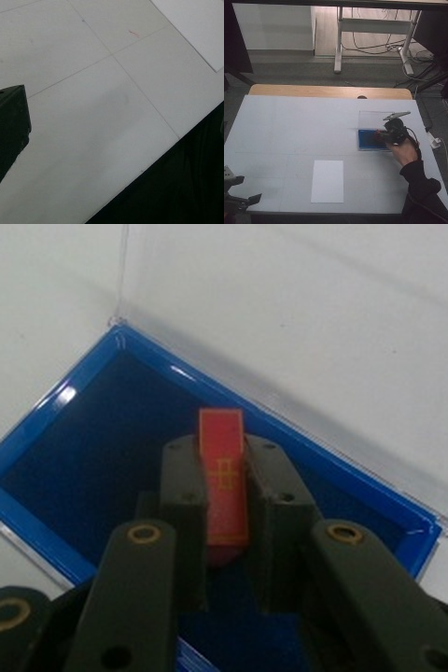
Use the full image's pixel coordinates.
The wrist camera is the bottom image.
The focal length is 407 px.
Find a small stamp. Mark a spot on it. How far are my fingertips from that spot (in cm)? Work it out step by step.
Where the fingertips would meet: pixel (214, 471), depth: about 11.2 cm
Small stamp: pixel (221, 473), depth: about 9.4 cm
Forward = object depth - fingertip depth = 9.4 - 11.2 = -1.8 cm
Right of the fingertips: about 0.0 cm
Down from the fingertips: about -0.1 cm
Total distance = sqrt(forward^2 + right^2 + down^2) = sqrt((-1.8)^2 + 0.0^2 + (-0.1)^2) = 1.8 cm
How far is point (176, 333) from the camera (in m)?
0.174
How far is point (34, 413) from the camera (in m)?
0.142
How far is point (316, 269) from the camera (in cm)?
18.5
